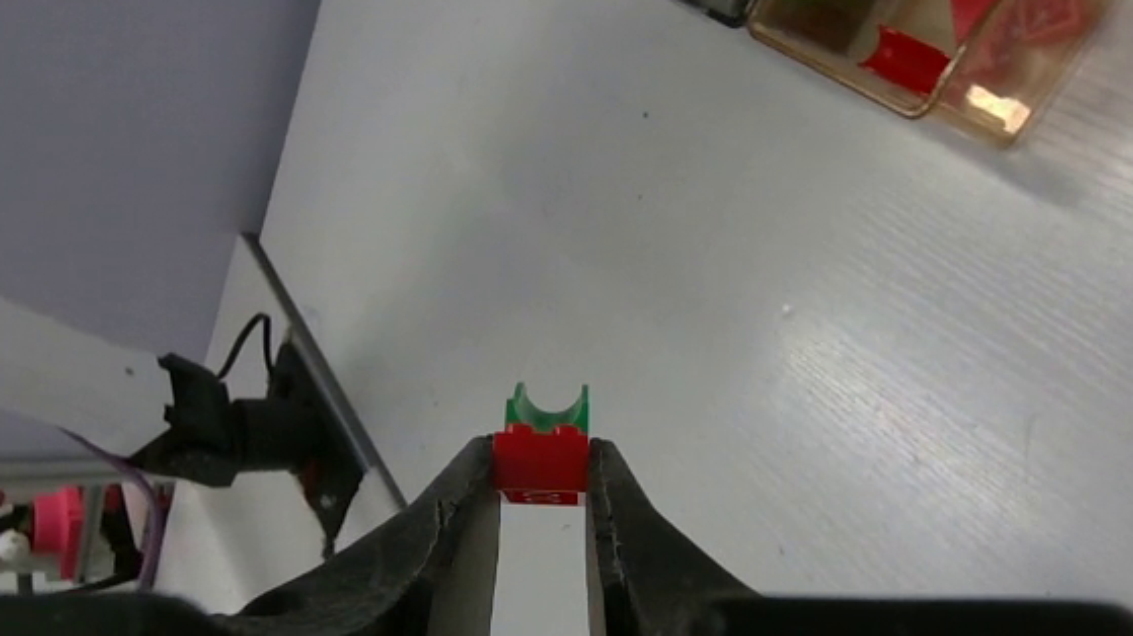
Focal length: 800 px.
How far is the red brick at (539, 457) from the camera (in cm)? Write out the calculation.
Real size ≈ 1.1 cm
Opposite edges: (538, 500), (541, 433)
Size in pixels = √((541 - 538)² + (500 - 433)²) = 67 px
Distance from the camera = focal length × real size / size in pixels = 800 × 1.1 / 67 = 13.1 cm
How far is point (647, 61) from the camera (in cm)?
40.3
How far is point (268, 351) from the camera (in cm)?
77.1
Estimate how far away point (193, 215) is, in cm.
83.4
